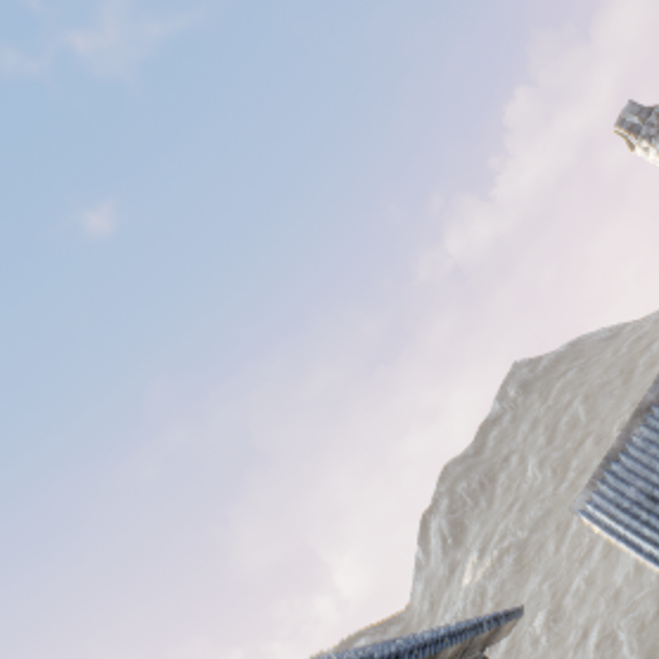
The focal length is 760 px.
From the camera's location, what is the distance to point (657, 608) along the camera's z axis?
146 ft

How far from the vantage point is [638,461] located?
11112mm

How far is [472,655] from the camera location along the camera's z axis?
9.76 metres

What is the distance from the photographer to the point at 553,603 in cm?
6409

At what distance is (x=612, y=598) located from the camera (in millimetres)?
52844

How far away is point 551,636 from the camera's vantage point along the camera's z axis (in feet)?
194

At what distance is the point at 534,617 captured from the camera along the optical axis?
65.7 metres
